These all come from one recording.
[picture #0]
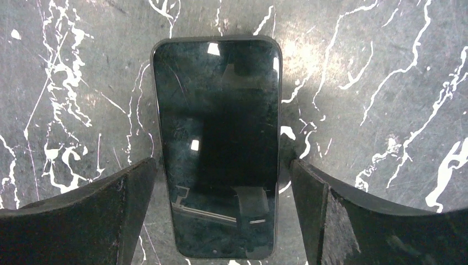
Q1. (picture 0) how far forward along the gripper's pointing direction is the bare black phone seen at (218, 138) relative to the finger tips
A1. 0.6 cm.

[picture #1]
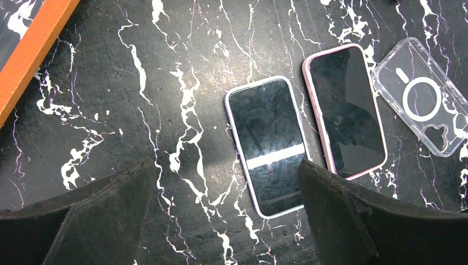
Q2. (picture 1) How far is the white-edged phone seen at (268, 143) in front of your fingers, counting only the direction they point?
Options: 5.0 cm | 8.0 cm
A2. 8.0 cm

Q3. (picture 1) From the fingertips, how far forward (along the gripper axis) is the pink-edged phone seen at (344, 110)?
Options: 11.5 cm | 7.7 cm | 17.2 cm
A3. 11.5 cm

